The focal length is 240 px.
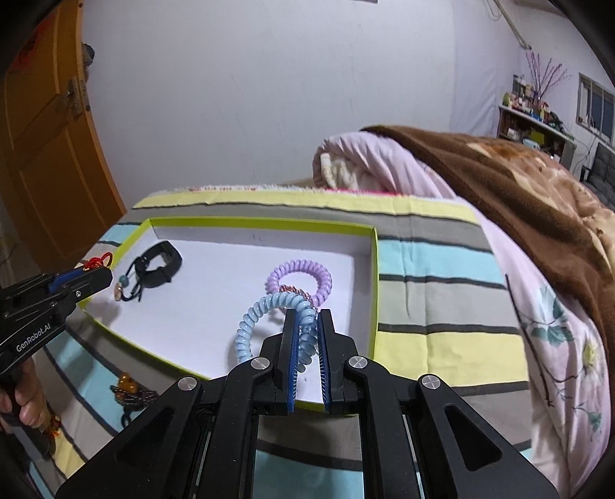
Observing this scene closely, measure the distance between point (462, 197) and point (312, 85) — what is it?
0.98 m

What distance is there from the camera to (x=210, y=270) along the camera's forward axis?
0.22 m

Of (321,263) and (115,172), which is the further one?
(115,172)

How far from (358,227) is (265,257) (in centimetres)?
9.4

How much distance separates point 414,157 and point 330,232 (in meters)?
0.36

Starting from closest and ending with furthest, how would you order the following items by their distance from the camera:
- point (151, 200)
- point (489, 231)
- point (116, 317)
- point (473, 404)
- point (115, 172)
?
point (473, 404), point (116, 317), point (489, 231), point (151, 200), point (115, 172)

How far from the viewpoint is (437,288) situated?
7.15 inches

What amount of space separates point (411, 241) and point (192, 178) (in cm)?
120.9

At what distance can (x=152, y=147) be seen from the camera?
92.6 cm

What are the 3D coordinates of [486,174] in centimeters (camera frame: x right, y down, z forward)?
(38.2, -17.7, 36.7)

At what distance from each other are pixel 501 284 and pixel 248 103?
118.6 cm

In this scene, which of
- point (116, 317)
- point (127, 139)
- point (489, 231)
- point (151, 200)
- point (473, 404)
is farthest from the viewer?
point (127, 139)

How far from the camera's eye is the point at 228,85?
2.791 feet

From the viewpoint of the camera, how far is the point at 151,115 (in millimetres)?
816

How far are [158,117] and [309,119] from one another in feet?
2.55

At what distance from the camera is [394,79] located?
985 mm

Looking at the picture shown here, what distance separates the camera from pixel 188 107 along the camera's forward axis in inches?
33.96

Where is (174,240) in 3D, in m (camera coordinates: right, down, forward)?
(-0.165, -0.023, 0.266)

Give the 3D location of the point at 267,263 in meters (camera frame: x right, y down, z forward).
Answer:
(-0.036, 0.005, 0.223)

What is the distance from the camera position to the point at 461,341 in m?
0.14

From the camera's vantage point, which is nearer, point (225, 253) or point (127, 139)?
point (225, 253)

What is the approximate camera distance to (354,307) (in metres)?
0.18

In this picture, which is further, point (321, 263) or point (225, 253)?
point (225, 253)
